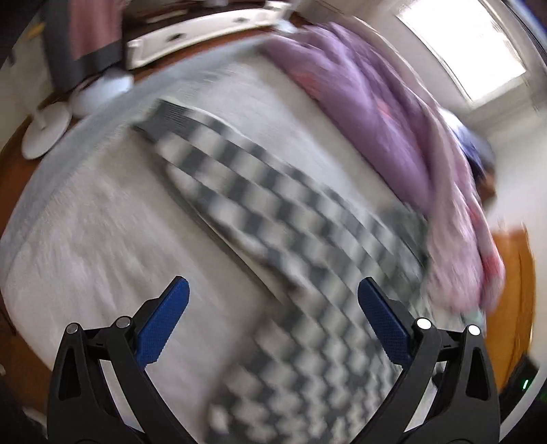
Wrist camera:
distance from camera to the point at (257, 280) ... 13.7 in
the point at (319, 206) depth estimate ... 16.5 in
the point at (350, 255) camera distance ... 16.7 in
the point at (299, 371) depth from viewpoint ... 12.6 in
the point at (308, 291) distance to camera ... 14.1 in
